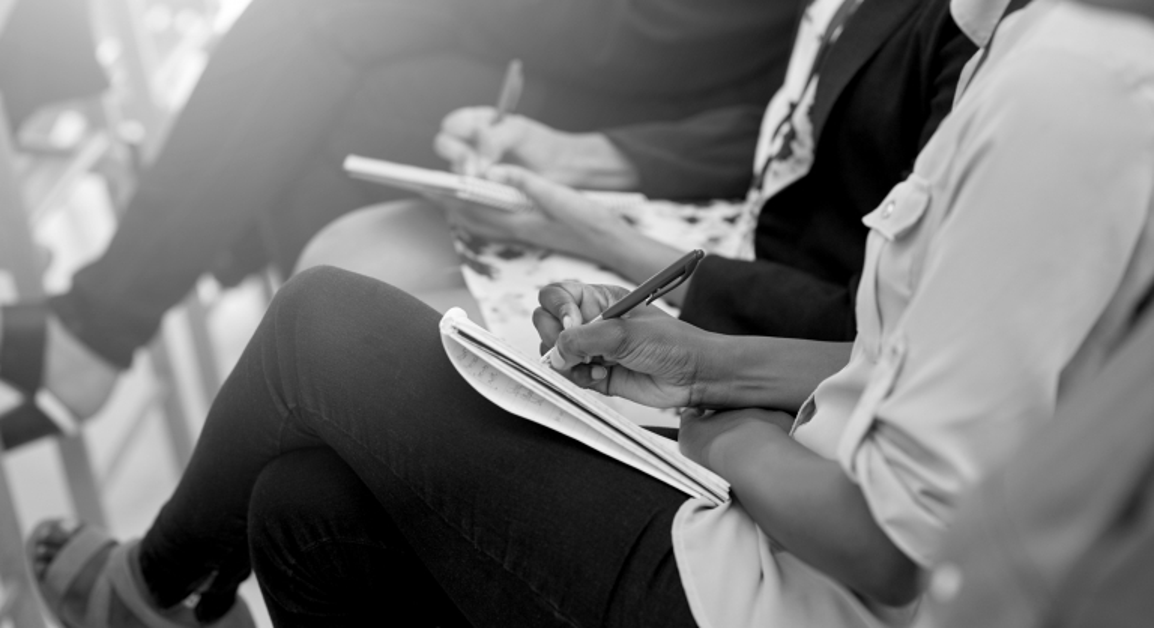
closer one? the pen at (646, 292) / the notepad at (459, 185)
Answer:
the pen
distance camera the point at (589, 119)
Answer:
54.4 inches
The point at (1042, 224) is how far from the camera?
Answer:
26.7 inches
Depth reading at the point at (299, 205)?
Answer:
52.5 inches
